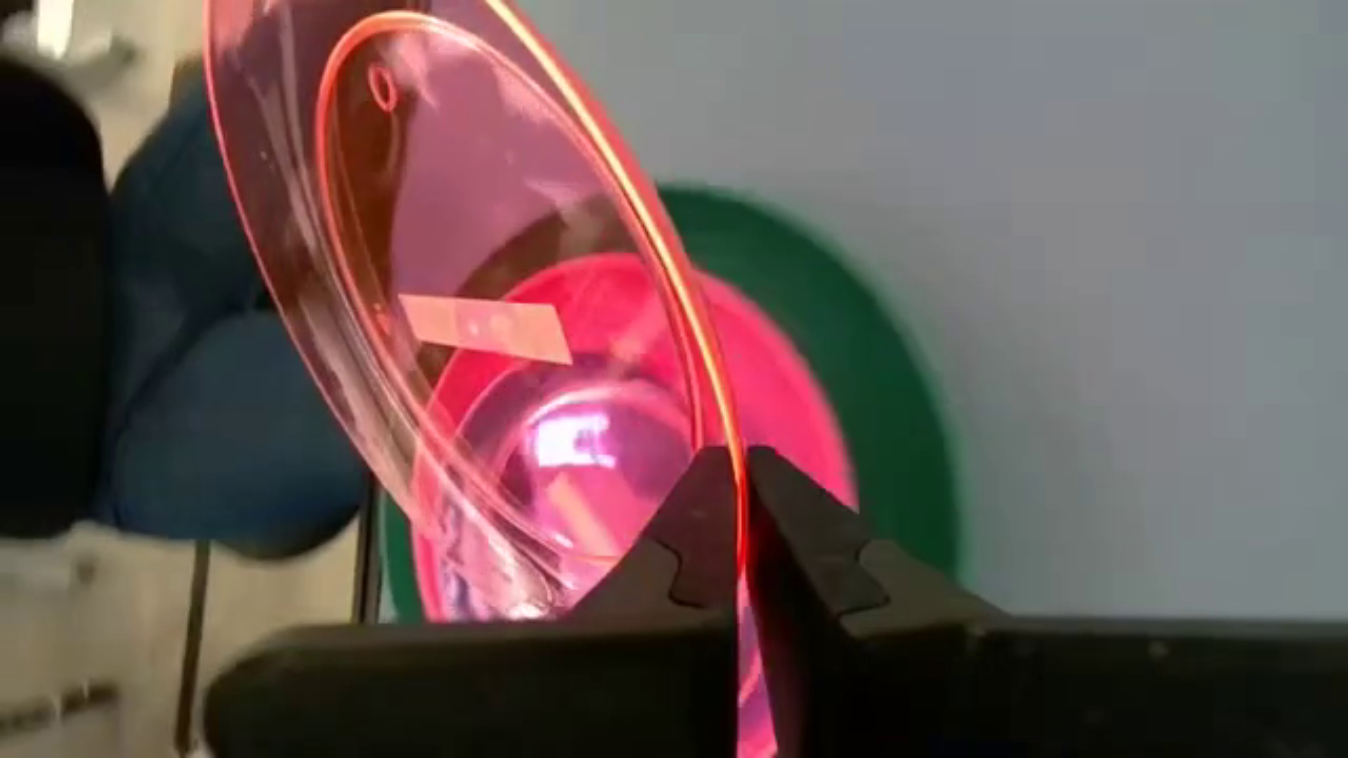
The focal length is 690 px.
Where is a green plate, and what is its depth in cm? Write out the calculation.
Location: (746, 243)
Edges: (728, 194), (959, 537)
Apparent span = sqrt((959 - 728)^2 + (537 - 194)^2) = 414 px
Physical span: about 14.4 cm
Depth = focal length * physical span / apparent span = 690 * 14.4 / 414 = 24.0 cm
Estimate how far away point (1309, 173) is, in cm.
20.1
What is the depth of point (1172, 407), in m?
0.210
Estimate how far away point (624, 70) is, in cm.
33.9
